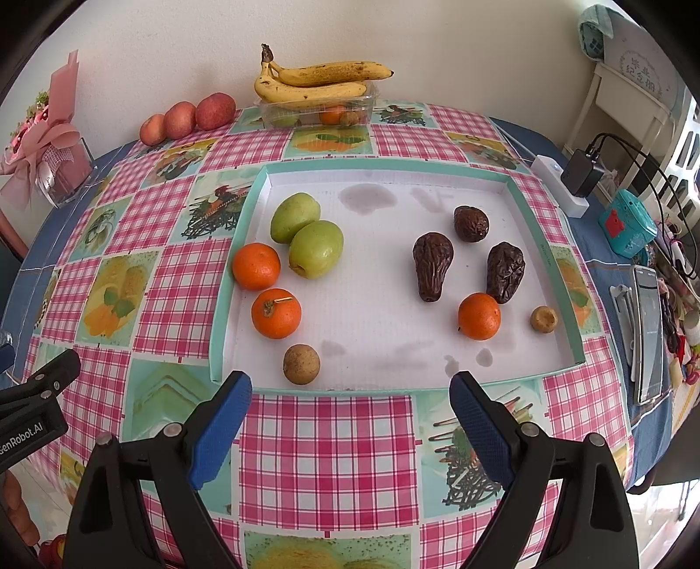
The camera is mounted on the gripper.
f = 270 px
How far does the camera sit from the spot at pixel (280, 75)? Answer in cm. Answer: 29.2
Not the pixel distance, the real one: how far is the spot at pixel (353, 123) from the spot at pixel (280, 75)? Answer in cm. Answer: 14.4
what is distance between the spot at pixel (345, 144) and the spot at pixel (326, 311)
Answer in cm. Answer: 23.9
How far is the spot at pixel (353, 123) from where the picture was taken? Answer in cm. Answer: 33.8
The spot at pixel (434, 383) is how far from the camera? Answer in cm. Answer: 17.9
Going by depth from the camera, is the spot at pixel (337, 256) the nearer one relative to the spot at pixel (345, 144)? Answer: yes
